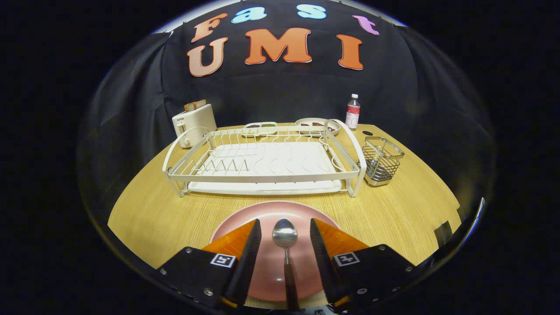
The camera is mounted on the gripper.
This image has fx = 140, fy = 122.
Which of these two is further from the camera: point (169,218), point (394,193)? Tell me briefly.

Point (394,193) is deeper.

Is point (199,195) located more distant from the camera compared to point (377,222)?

yes

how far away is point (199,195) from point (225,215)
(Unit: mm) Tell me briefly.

I'd say 94 millimeters.

